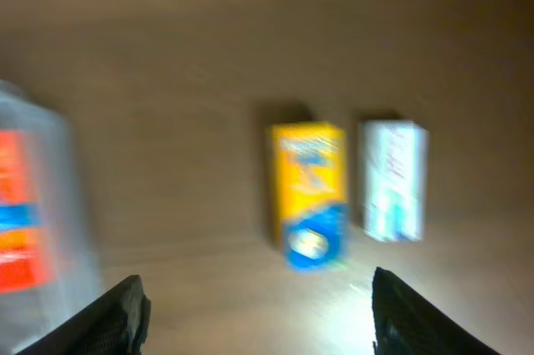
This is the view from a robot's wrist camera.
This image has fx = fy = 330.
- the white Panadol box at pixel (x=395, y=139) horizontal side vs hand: right
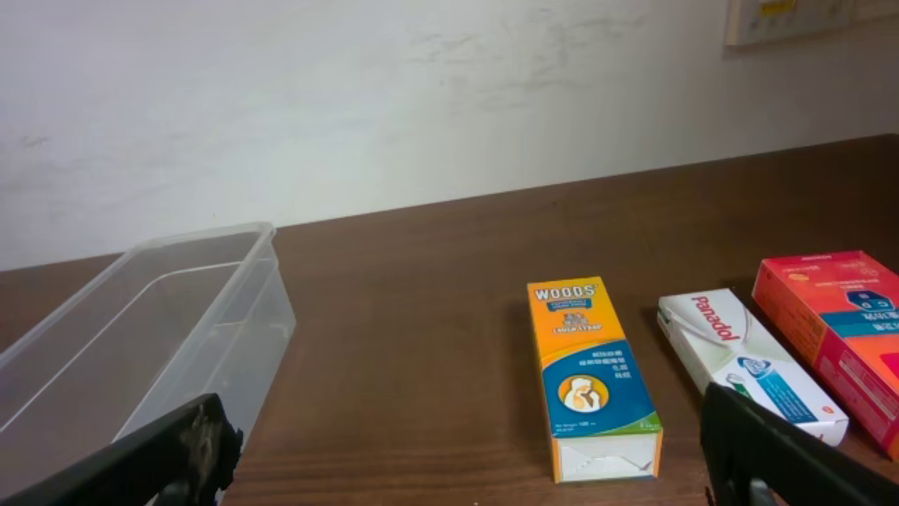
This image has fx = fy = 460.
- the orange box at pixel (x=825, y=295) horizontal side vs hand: right
